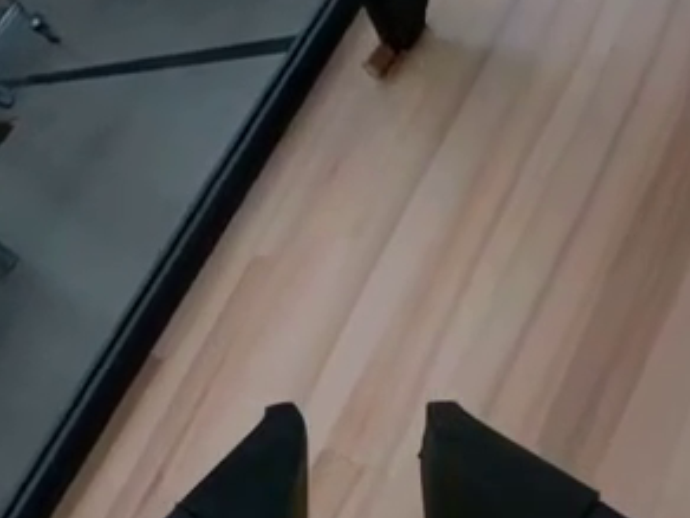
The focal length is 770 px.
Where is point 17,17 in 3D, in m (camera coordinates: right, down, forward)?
(-1.729, -1.267, 3.965)

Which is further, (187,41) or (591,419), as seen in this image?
(187,41)

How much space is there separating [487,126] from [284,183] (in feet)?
0.436

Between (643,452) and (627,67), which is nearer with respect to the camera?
(643,452)

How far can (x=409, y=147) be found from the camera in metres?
0.428

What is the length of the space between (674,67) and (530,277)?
119mm

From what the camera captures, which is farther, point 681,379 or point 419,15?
point 419,15

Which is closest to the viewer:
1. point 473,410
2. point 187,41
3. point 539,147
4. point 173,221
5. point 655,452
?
point 655,452

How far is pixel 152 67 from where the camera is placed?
2904 mm

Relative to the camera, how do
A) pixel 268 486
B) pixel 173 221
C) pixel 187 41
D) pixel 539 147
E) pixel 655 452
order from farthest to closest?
pixel 187 41 > pixel 173 221 > pixel 539 147 > pixel 655 452 > pixel 268 486

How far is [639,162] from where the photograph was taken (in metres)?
0.339

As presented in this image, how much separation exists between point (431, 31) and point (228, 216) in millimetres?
168

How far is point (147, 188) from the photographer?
7.770ft

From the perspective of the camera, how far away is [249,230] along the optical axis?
46.5 centimetres

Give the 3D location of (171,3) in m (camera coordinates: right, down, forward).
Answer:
(-0.721, -1.043, 3.156)

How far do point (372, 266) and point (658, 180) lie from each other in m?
0.135

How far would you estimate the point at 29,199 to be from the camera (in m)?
2.838

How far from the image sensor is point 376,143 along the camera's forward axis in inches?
17.62

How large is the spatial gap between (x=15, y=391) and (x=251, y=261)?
1933 millimetres

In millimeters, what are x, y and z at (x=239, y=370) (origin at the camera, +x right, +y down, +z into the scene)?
(-56, 59, 398)

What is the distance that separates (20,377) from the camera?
2143 mm

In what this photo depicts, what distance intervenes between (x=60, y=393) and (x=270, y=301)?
69.11 inches

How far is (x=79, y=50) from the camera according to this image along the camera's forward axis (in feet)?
11.452
